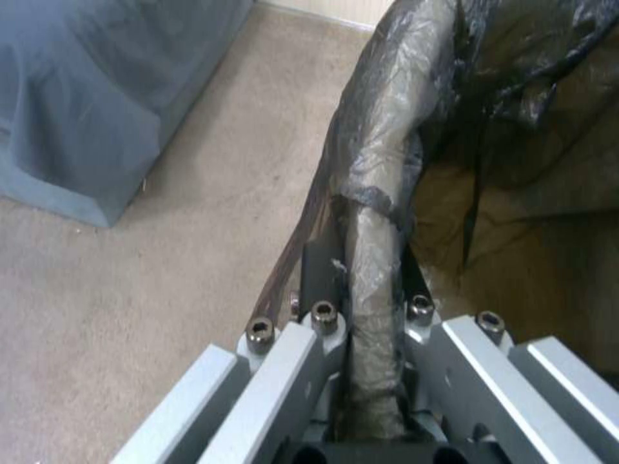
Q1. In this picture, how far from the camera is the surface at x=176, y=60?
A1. around 0.582 meters

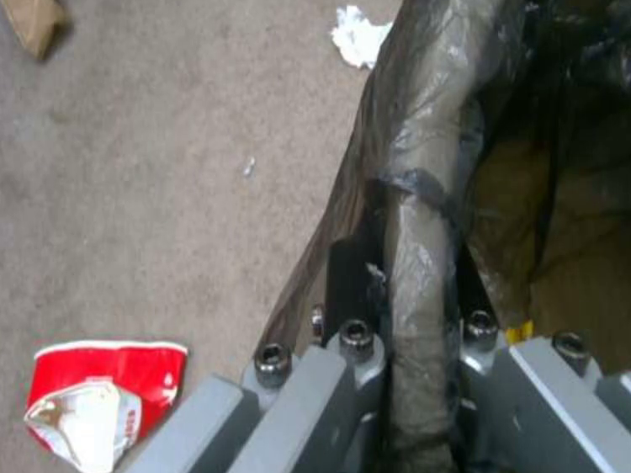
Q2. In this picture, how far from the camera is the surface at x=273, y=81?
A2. around 0.665 meters

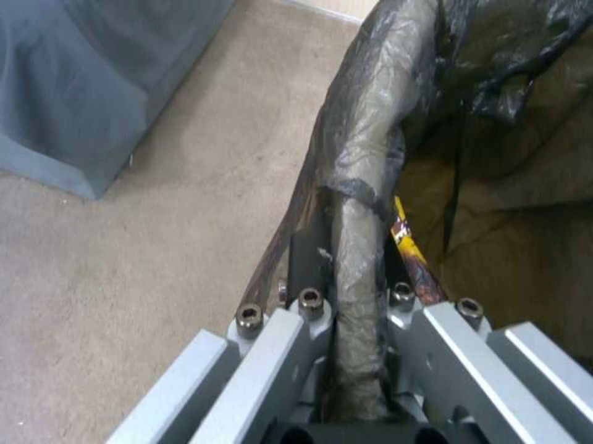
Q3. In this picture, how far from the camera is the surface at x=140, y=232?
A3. around 0.559 meters

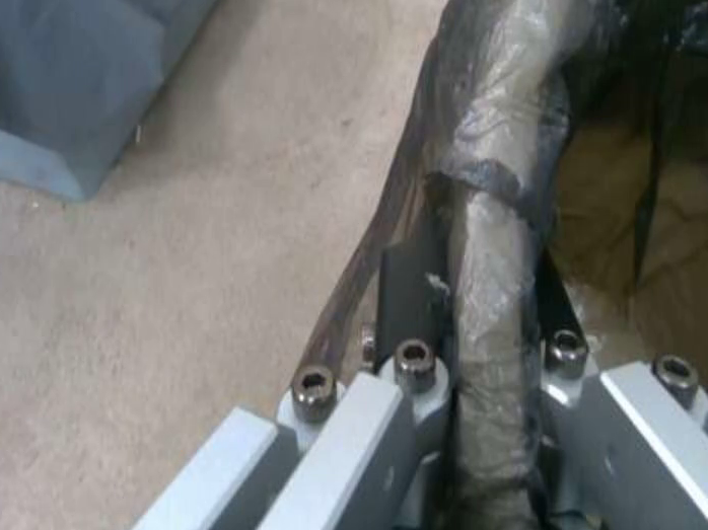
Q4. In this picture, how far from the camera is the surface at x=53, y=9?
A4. around 0.426 meters

